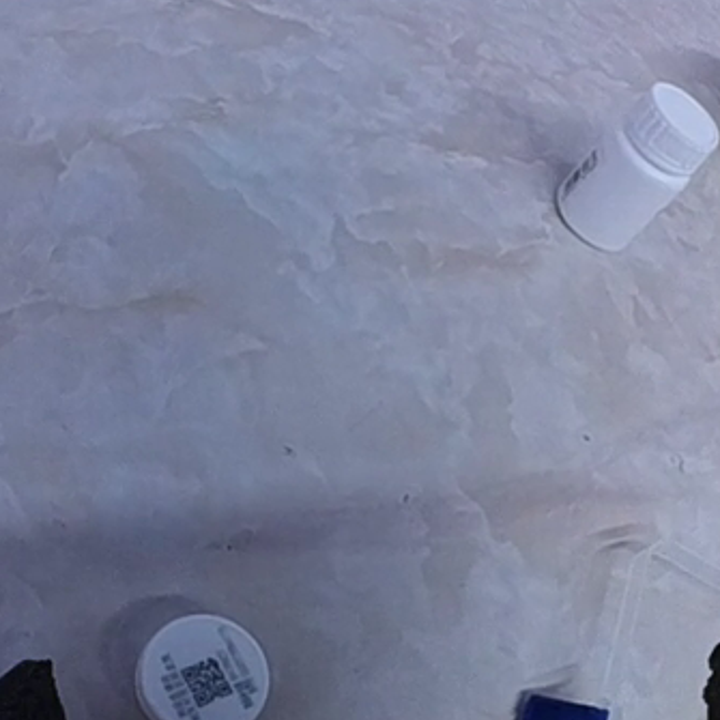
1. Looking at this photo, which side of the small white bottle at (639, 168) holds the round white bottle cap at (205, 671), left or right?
left
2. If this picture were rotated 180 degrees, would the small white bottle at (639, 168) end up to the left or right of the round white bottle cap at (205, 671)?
left
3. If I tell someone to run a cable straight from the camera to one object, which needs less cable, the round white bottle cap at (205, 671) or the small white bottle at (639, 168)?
the round white bottle cap
